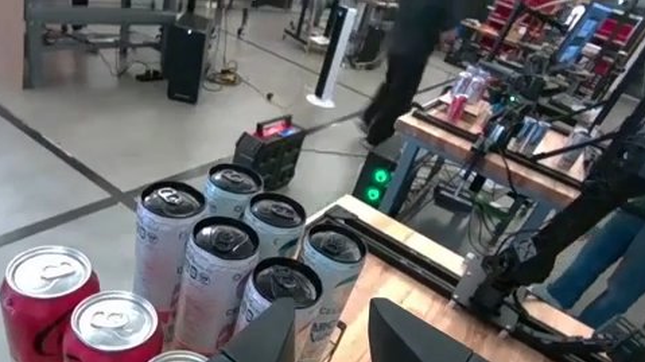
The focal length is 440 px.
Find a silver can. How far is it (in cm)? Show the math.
Position in the image: (234, 183)
Opposite edges: (204, 186), (253, 194)
Apparent span = √((253 − 204)² + (194 − 186)²) = 50 px
Real span ≈ 4.6 cm
Depth = focal length × real span / apparent span = 440 × 4.6 / 50 = 40.5 cm
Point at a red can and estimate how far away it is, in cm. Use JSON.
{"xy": [49, 280], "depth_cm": 30.3}
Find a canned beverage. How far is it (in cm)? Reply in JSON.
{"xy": [112, 341], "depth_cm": 27.8}
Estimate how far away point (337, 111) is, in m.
4.320
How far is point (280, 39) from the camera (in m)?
5.539
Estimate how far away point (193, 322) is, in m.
0.362
